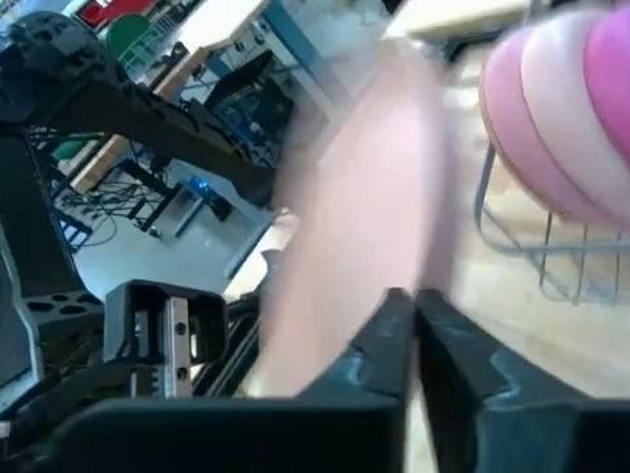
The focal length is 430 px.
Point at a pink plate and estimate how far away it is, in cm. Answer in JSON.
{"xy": [521, 149], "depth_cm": 30.0}
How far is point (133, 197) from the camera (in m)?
2.914
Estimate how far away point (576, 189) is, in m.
0.288
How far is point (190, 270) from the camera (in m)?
2.437
